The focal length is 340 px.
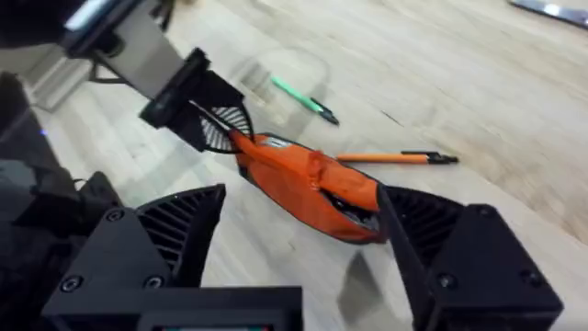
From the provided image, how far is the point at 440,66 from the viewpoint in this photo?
44.1cm

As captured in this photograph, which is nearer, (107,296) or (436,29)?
(107,296)

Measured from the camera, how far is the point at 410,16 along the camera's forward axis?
19.14 inches

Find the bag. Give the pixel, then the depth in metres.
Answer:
(303, 185), 0.357 metres

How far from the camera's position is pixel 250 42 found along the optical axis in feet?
1.94

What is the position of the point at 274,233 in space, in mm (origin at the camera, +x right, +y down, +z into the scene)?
(-32, 97, 450)

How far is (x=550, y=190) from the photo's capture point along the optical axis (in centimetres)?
34.8

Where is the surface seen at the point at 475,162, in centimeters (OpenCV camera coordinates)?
(20.3, 0.2, 38.5)

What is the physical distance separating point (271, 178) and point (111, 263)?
291 mm

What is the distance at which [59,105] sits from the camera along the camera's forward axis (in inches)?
29.74

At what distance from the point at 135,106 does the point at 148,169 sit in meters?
0.15

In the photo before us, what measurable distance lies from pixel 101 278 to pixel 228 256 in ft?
1.21

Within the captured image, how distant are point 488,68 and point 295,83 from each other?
0.26m

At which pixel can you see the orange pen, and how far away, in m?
[395,159], 0.413 m

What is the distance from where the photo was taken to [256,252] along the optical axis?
1.476 feet

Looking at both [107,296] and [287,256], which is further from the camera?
[287,256]

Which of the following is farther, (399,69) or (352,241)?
(399,69)

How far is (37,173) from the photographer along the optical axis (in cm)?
42.9

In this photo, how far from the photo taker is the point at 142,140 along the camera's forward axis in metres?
0.61
